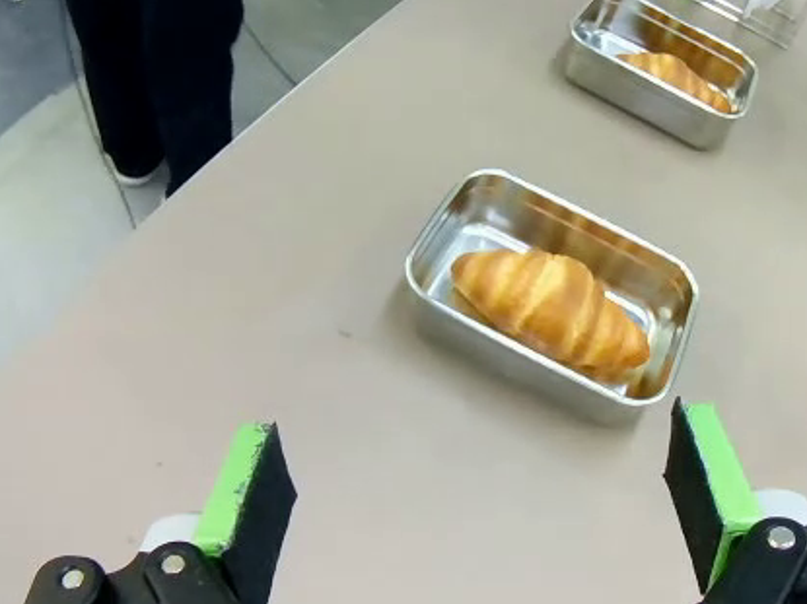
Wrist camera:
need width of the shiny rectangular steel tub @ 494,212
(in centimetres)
12.6 cm

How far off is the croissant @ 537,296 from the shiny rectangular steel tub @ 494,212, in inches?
3.1 in

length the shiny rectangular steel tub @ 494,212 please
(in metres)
0.190 m

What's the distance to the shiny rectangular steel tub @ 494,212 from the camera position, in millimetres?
507 mm

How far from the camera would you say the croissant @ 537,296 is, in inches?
18.0 in

